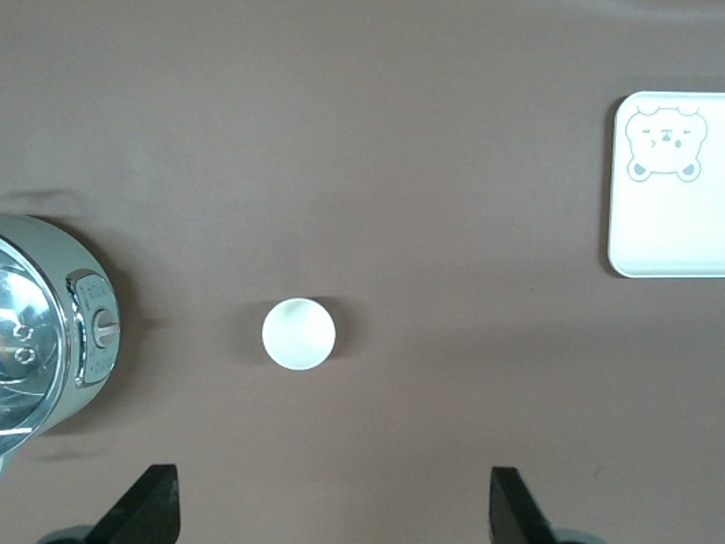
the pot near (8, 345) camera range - 22.1 inches
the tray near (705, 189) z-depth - 25.5 inches
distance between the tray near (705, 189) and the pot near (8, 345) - 32.5 inches
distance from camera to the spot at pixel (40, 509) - 25.6 inches
